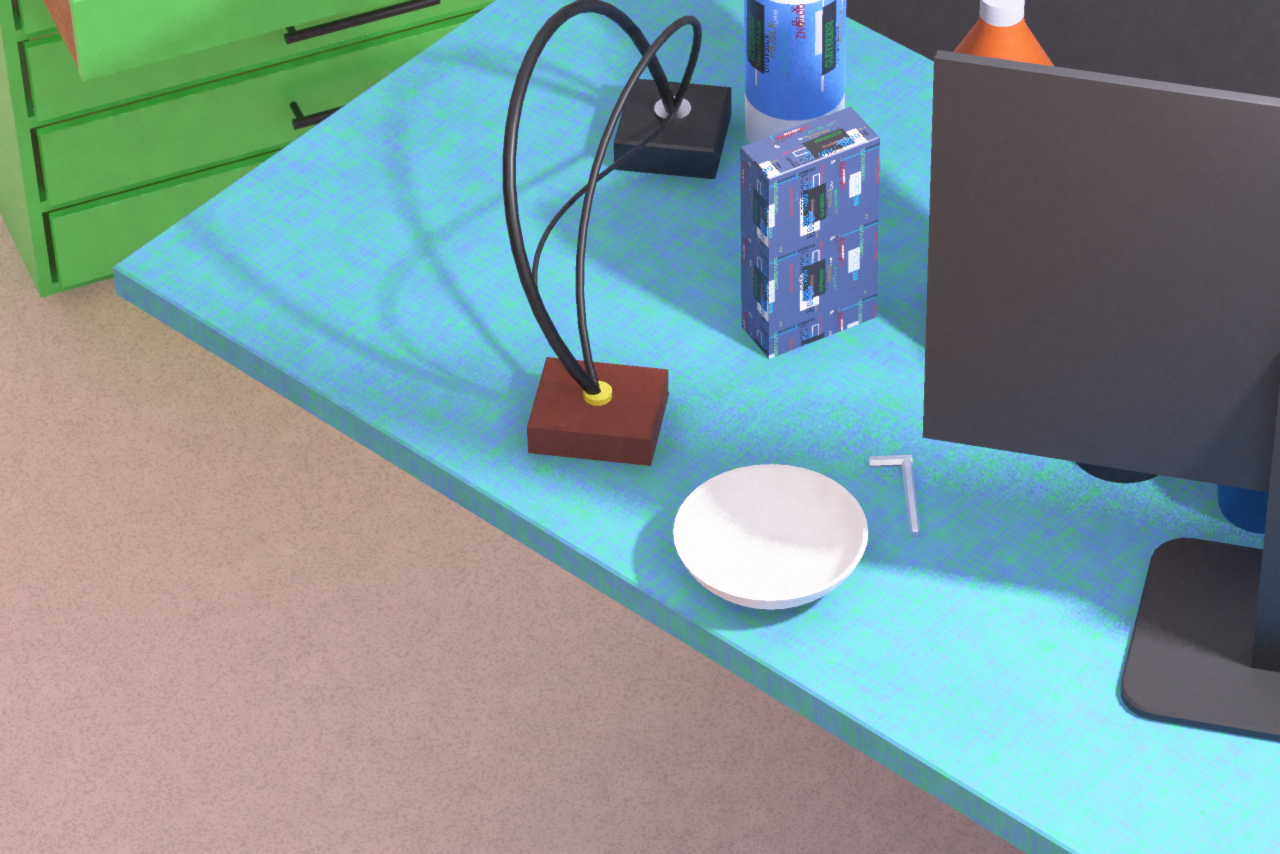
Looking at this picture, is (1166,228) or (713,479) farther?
(713,479)

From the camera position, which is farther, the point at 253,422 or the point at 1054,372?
the point at 253,422

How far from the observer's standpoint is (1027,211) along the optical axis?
9.387 feet

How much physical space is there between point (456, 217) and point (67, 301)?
126.1 centimetres

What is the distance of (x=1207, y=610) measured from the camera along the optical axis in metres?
3.086

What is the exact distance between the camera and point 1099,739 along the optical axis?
3.015 meters

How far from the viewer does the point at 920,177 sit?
11.282ft

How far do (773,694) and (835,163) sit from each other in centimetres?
38.7

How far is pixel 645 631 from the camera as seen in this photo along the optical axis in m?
4.241

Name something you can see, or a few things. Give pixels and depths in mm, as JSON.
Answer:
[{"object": "bowl", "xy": [770, 535], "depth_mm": 3156}]

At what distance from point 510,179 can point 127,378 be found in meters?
1.420

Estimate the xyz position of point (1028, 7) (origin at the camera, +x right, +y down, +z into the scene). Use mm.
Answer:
(317, -342, 3720)

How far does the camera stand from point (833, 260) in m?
3.262

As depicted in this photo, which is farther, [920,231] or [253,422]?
[253,422]

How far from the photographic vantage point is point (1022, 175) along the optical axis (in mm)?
2842

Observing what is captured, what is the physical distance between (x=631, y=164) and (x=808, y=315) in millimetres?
235

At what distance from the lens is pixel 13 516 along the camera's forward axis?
14.341 feet

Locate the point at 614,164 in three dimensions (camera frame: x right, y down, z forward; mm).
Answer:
(-19, -191, 3314)
